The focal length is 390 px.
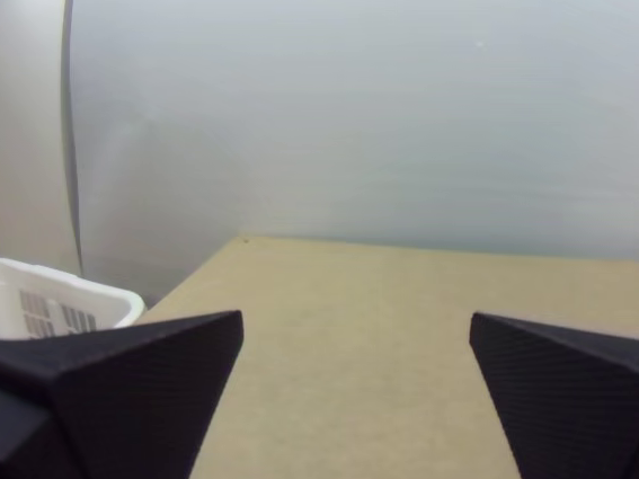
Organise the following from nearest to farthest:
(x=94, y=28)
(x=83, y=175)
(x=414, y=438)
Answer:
(x=414, y=438), (x=94, y=28), (x=83, y=175)

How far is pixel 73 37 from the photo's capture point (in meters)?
0.563

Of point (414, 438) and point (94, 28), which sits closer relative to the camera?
point (414, 438)

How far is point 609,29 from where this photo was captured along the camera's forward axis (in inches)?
15.96

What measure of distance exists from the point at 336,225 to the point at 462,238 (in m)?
0.196

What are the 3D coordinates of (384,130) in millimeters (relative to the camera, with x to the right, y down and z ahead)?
(92, -156, 536)

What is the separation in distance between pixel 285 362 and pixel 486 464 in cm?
15.6

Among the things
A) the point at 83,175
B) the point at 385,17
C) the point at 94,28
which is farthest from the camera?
the point at 83,175

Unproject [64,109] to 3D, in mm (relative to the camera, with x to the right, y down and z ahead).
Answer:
(-515, -248, 623)

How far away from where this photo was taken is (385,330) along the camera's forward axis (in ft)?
1.013

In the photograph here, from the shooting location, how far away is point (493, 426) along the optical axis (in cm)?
20.6

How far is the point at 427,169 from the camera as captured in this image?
1.786 feet

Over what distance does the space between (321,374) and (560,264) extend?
0.327 m

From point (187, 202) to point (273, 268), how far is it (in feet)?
0.968

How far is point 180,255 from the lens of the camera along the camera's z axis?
0.674 metres

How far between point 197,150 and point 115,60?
239mm

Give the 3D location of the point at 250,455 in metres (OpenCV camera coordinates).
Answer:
(-0.042, 0.124, 0.196)

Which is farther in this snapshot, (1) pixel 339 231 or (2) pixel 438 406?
(1) pixel 339 231

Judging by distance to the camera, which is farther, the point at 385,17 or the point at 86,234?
the point at 86,234

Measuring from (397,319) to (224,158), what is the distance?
0.396m

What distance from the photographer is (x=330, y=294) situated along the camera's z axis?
1.191ft

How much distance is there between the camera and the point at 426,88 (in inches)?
19.83

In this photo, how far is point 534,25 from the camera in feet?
1.429
